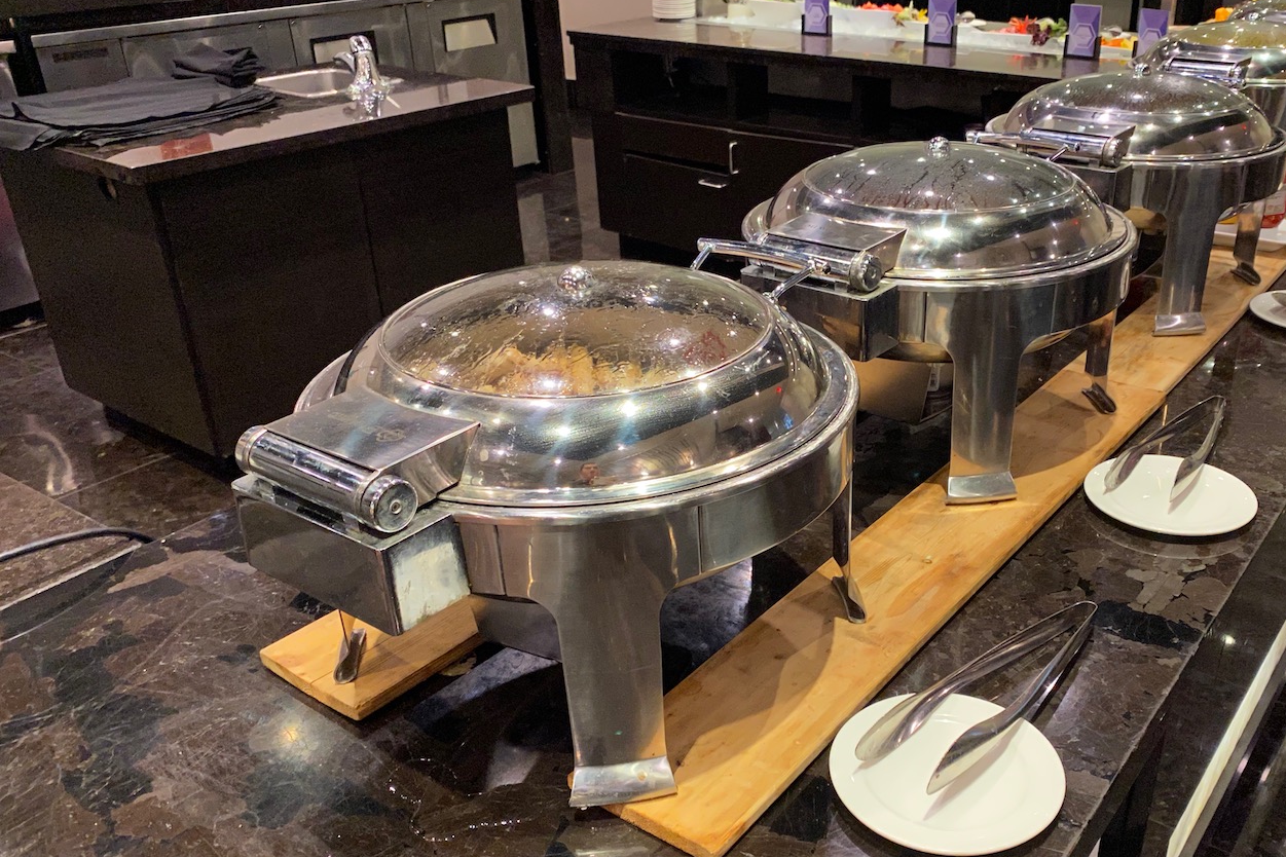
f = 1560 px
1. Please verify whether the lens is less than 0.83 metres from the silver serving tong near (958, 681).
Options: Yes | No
No
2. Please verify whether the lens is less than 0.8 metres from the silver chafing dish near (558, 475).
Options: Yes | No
No
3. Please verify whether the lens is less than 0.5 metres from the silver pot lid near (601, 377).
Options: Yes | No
No
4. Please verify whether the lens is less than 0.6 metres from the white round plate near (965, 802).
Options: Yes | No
No
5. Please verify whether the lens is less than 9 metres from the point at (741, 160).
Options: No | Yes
Yes
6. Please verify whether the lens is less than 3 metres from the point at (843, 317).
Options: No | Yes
Yes
